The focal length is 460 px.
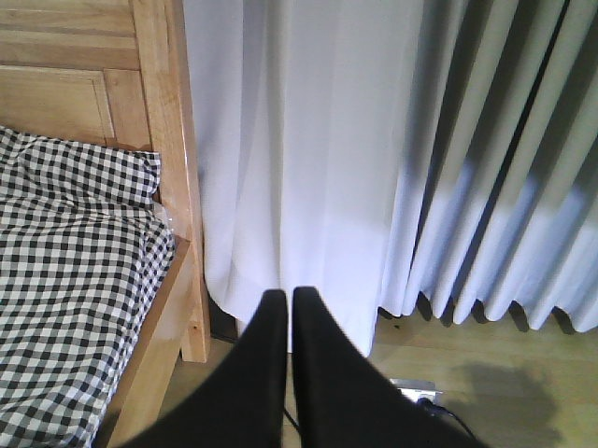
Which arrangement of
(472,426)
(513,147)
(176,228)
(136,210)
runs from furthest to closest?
(472,426), (513,147), (176,228), (136,210)

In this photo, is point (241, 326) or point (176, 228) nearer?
point (176, 228)

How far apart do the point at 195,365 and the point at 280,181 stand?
576 mm

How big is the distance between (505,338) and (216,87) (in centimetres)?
103.8

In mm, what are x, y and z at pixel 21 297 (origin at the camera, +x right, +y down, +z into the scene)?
(-370, 129, 646)

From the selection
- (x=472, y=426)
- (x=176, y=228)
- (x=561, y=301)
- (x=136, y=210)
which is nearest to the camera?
(x=136, y=210)

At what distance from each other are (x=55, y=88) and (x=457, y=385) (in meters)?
1.116

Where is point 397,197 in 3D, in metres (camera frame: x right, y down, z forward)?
(0.248, -0.015, 1.061)

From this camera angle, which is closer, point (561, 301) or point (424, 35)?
point (424, 35)

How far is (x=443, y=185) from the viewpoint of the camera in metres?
1.056

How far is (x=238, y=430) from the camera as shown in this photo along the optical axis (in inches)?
2.42

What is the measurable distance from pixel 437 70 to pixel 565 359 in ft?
2.899

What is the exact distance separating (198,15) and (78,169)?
0.348 m

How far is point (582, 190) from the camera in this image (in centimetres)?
108.7

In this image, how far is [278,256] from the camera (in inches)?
39.34

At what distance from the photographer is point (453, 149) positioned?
3.294 feet

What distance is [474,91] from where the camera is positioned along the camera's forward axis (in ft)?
3.063

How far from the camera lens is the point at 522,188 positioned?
1.099 meters

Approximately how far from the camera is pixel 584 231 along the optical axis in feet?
3.620

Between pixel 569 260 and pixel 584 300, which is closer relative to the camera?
pixel 569 260

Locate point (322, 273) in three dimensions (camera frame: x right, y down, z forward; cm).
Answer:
(7.6, 15.8, 104.6)

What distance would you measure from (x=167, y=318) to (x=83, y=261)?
0.662 ft

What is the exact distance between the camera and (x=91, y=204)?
31.83 inches
